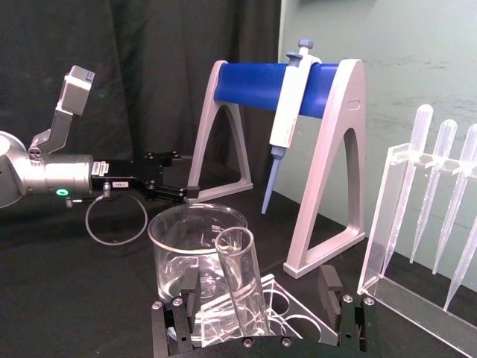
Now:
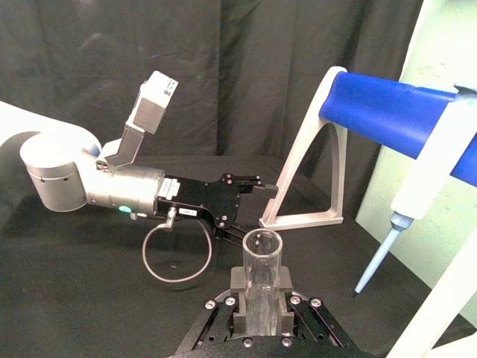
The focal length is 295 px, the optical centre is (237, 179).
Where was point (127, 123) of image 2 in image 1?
[57, 108]
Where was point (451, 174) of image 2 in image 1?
[299, 113]
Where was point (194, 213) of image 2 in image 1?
[126, 184]
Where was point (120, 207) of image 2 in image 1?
[57, 191]
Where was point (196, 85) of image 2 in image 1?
[103, 96]
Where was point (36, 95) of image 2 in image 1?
out of view
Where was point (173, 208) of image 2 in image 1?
[106, 183]
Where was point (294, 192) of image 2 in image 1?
[210, 175]
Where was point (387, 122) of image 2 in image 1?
[259, 91]
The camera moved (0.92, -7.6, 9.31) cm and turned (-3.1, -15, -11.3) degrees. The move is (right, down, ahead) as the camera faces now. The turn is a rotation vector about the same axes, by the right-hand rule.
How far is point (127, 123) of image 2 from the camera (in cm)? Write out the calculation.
Match in image 1: (57, 108)
Lens distortion: small
Corrected for the turn = (57, 108) rotated by (3.1, 15, 11.3) degrees = (164, 76)
Parallax in y = 76 - 123 = -47 px
Pixels from centre = 76 - 179 = -103 px
Depth = (focal length * move down - pixels from centre * move ahead) / parallax = (295 * (-7.6) - (-103) * 9.31) / (-47) = (-2242 - (-958.93)) / (-47) = -1283.07 / (-47) = 27.3 cm
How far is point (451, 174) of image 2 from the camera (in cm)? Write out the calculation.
Match in image 1: (299, 113)
Lens distortion: small
Corrected for the turn = (299, 113) rotated by (3.1, 15, 11.3) degrees = (403, 112)
Parallax in y = 112 - 174 = -62 px
Pixels from centre = 112 - 179 = -67 px
Depth = (focal length * move down - pixels from centre * move ahead) / parallax = (295 * (-7.6) - (-67) * 9.31) / (-62) = (-2242 - (-623.77)) / (-62) = -1618.23 / (-62) = 26.1 cm
